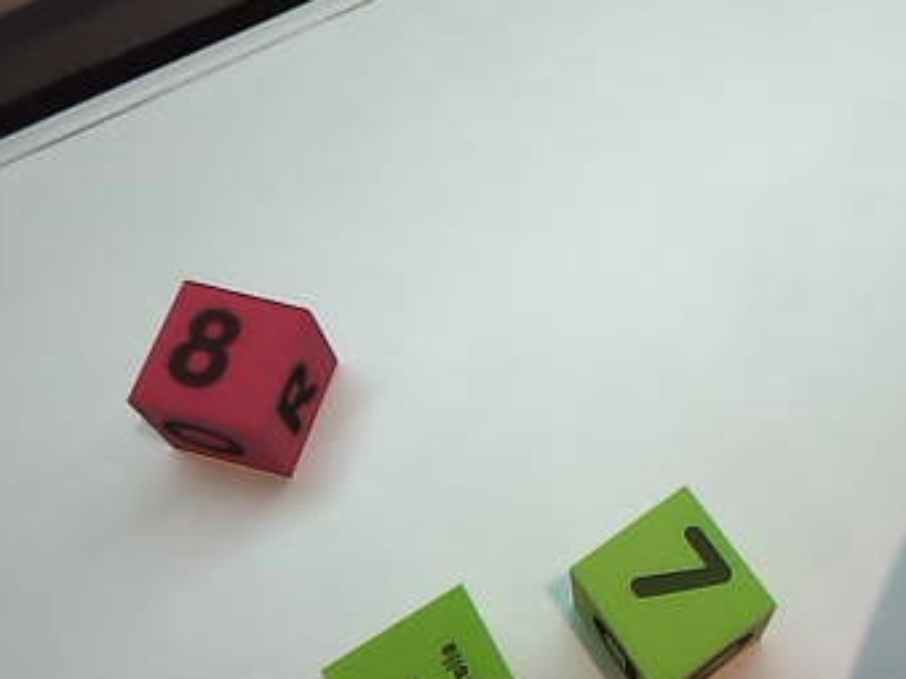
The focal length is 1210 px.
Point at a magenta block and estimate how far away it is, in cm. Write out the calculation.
Pixel: (231, 378)
Opposite edges: (153, 343), (319, 410)
Size in pixels = sqrt((319 - 153)**2 + (410 - 343)**2) = 179 px
Real size ~ 6.7 cm
Depth = focal length * real size / size in pixels = 1210 * 6.7 / 179 = 45.3 cm
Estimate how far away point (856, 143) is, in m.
0.545
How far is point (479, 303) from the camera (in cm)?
50.9
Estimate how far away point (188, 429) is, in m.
0.447
